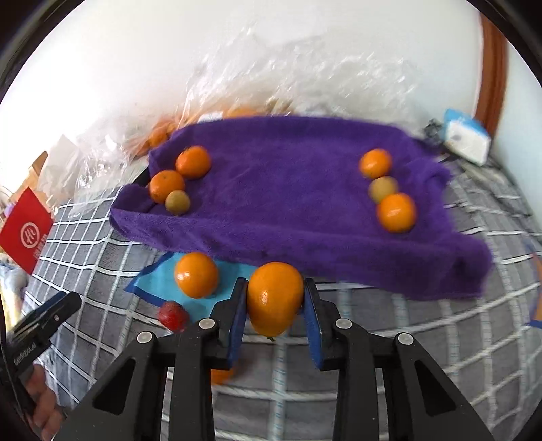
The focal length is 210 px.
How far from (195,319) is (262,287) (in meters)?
0.072

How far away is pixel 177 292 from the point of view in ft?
0.495

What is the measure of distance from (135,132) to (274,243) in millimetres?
360

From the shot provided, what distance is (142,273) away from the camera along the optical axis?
161 millimetres

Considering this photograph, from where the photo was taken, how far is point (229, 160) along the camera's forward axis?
0.833 ft

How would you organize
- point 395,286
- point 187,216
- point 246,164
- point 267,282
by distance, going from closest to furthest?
point 267,282 → point 395,286 → point 187,216 → point 246,164

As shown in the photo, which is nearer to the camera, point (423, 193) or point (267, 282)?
point (267, 282)

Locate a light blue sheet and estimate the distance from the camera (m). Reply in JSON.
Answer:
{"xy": [159, 282], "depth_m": 0.158}

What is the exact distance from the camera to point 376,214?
0.171m

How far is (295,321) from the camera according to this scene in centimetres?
13.1

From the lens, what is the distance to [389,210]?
15.0 cm

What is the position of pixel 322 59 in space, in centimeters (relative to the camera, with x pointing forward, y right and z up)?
(26.5, 8.3, 29.7)

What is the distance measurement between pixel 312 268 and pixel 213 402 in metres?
0.115

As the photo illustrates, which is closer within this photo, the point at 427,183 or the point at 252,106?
the point at 427,183

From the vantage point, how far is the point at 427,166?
157mm

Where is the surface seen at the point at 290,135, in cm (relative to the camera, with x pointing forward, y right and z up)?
(26.8, 2.0, 13.1)

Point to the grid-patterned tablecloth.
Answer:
(423, 339)

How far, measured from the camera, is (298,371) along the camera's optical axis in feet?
0.355

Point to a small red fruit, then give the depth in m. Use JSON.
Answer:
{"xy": [173, 315], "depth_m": 0.122}

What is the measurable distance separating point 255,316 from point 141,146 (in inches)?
14.00
